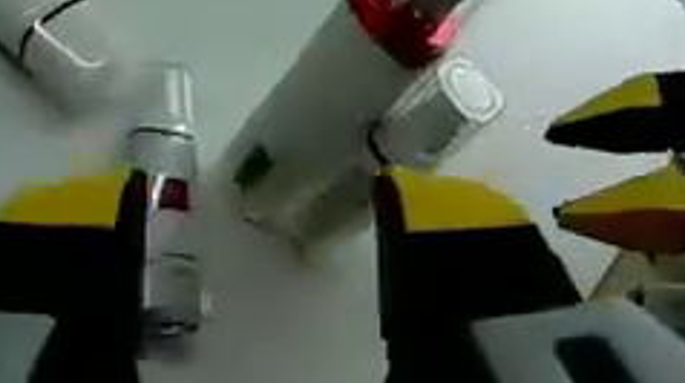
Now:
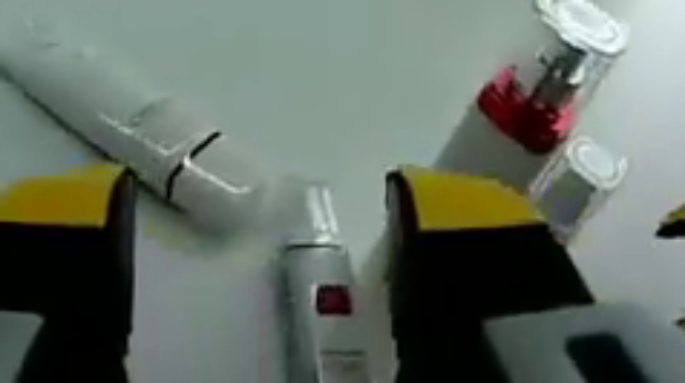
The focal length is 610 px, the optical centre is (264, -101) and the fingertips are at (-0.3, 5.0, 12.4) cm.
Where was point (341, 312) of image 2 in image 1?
[178, 208]
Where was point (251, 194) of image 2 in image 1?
[103, 69]
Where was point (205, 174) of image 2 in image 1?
[56, 42]
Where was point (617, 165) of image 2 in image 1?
[493, 98]
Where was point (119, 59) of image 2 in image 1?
out of view
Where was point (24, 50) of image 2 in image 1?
out of view
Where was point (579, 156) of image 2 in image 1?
[453, 81]
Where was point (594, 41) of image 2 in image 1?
out of view
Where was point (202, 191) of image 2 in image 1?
[53, 60]
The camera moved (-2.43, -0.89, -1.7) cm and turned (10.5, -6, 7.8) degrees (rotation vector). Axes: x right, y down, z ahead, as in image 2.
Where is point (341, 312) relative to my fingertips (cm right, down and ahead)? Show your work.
Match in image 1: (178, 208)
Lens distortion: too large to triangulate
Estimated depth ~ 20.2 cm
Right of the camera ~ 3.1 cm
Down from the camera ~ 16.5 cm
From the fingertips = (right, down, depth) - fingertips = (3.1, 16.5, 20.2) - (-0.3, 5.0, 12.4) = (3.4, 11.5, 7.8) cm
Between the fingers? no
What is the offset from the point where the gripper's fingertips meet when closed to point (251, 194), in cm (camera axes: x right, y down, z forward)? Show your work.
Match in image 1: (103, 69)
Lens distortion: too large to triangulate
Estimated depth ~ 25.7 cm
Right of the camera ~ -0.6 cm
Down from the camera ~ 13.5 cm
From the fingertips = (right, down, depth) - fingertips = (-0.6, 13.5, 25.7) - (-0.3, 5.0, 12.4) = (-0.3, 8.5, 13.3) cm
Between the fingers? no
